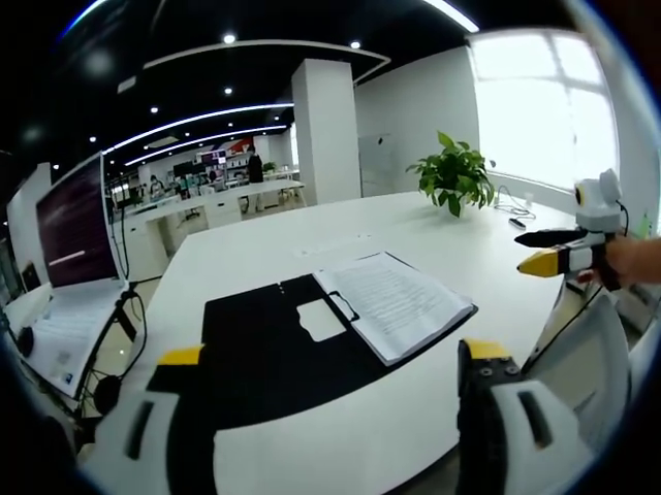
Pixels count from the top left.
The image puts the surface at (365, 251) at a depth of 0.63 m.
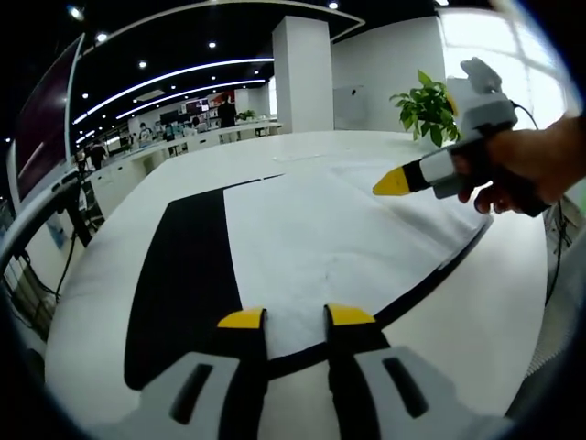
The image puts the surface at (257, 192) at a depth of 0.30 m.
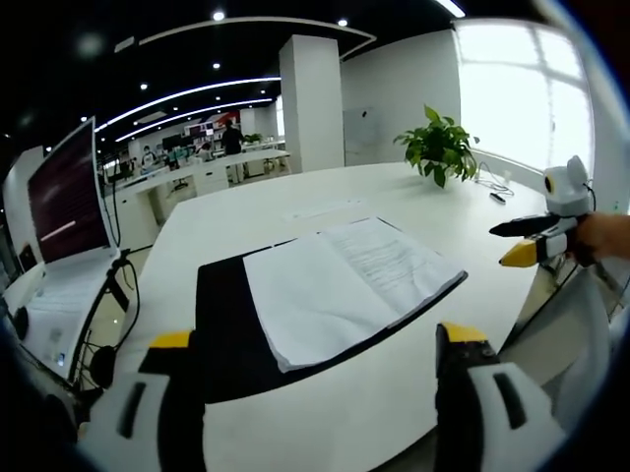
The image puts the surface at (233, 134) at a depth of 3.83 m.
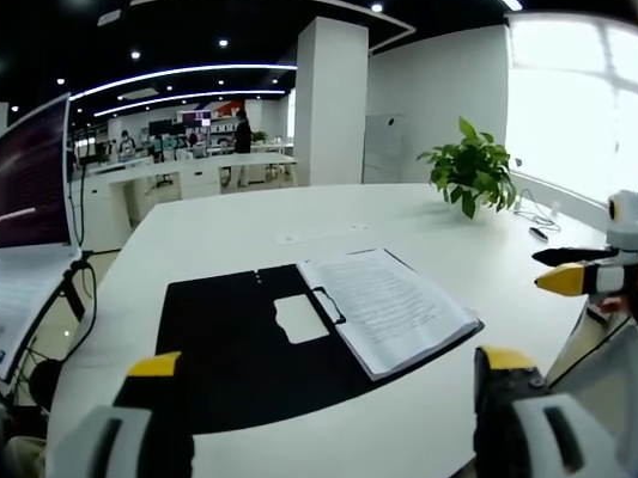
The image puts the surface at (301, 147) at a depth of 3.02 m.
